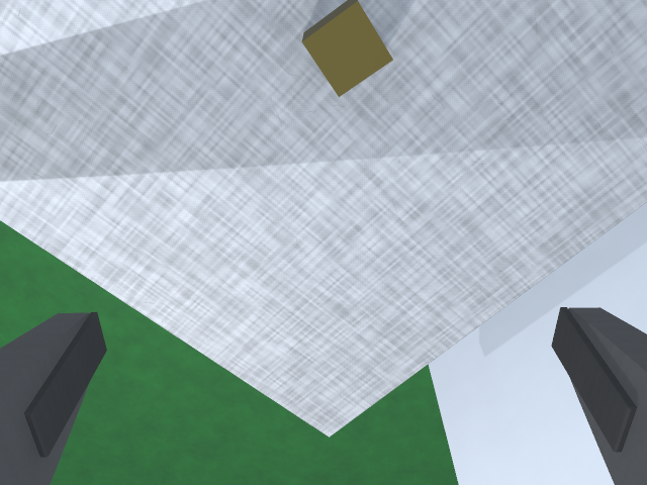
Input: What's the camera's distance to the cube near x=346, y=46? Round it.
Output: about 0.33 metres
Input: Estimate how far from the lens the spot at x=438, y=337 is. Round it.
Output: about 0.49 metres
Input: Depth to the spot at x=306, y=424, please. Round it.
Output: about 1.66 metres
